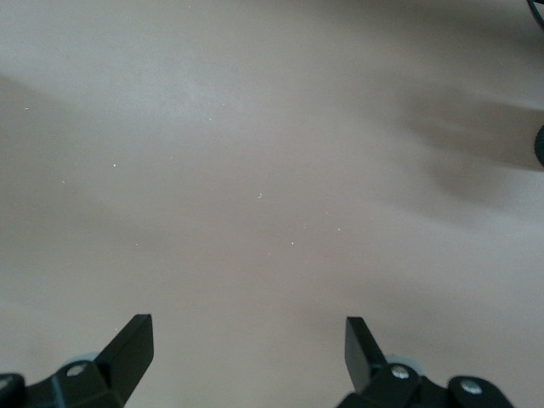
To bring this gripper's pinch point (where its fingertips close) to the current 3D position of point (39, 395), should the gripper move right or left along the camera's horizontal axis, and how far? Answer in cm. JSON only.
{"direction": "left", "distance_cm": 6.2}

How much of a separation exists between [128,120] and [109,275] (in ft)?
0.933

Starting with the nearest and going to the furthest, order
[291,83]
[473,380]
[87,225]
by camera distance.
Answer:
[473,380]
[291,83]
[87,225]

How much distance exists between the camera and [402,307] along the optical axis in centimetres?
57.6

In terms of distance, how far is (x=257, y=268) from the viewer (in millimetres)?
584

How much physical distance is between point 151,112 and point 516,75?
23.91 inches

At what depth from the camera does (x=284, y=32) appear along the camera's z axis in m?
0.542

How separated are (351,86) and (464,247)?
1.100ft

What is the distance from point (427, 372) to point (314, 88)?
53.8 cm

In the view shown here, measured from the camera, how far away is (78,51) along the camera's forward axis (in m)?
0.565

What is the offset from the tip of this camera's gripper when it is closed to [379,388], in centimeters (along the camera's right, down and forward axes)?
(4.3, -0.4, -6.6)

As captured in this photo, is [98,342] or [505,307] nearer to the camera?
[505,307]

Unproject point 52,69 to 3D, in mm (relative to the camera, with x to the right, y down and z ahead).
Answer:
(-389, -238, 571)

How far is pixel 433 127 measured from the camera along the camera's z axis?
0.543 metres

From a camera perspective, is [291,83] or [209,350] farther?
[209,350]

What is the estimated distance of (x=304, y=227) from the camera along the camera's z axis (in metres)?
0.572

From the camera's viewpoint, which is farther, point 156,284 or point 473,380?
point 156,284

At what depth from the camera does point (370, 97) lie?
21.42 inches

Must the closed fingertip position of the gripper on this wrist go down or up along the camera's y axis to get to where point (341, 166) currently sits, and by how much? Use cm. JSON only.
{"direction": "up", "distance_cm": 12.6}

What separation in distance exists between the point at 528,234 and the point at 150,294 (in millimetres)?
669

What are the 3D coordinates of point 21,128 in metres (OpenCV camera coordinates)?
(-0.453, -0.137, 0.584)

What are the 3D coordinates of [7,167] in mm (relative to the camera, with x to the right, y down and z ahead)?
(-485, -70, 592)

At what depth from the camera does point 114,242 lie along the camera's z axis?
59.5 centimetres

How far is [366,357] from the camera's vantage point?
0.115m

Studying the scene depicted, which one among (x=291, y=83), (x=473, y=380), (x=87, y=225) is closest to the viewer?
(x=473, y=380)

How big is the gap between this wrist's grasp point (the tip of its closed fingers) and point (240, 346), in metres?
0.483

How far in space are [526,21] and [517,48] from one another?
0.042m
